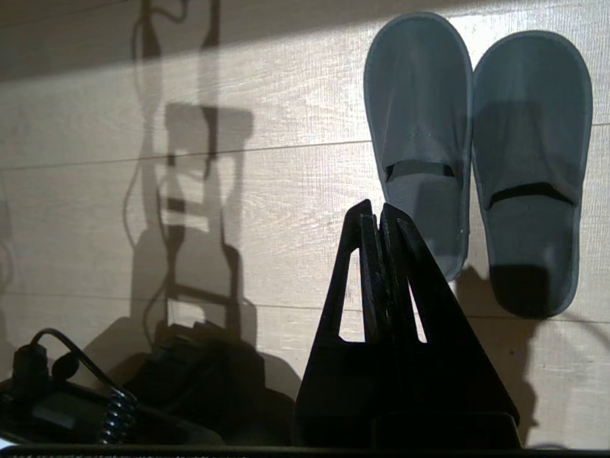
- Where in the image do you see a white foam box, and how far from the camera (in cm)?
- no white foam box in view
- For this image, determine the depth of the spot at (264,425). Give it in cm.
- 55.5 cm
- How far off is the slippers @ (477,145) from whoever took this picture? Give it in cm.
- 38.4 cm
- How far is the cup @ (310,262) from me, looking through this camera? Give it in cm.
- not in view
